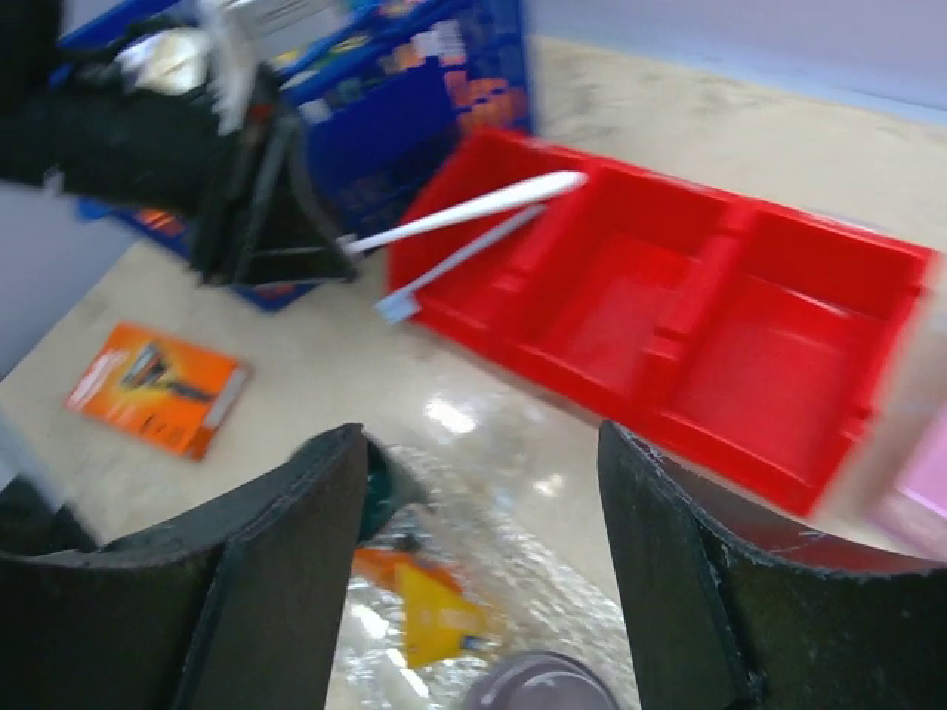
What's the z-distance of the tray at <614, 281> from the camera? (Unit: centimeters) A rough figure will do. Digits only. 49
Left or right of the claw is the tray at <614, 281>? right
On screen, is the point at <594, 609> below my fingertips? yes
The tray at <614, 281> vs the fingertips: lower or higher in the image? higher
